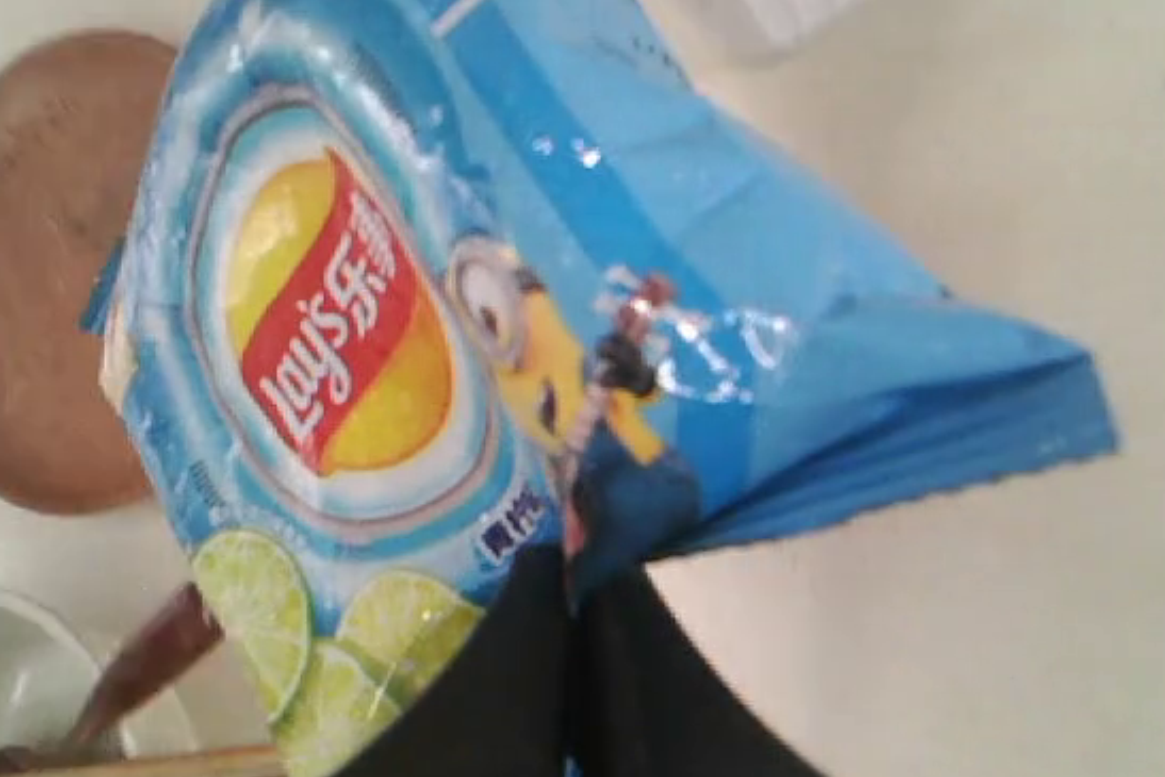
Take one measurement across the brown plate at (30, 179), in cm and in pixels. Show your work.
Physical span ≈ 15.6 cm
Opposite edges: (19, 503), (46, 44)
Apparent span = √((46 − 19)² + (503 − 44)²) = 460 px
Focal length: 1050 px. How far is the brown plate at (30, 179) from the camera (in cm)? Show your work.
Distance = focal length × physical span / apparent span = 1050 × 15.6 / 460 = 35.6 cm
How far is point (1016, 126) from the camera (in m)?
0.254
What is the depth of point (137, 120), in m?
0.346
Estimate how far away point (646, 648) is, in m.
0.093
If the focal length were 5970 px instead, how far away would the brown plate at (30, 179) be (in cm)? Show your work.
Distance = focal length × physical span / apparent span = 5970 × 15.6 / 460 = 202.5 cm
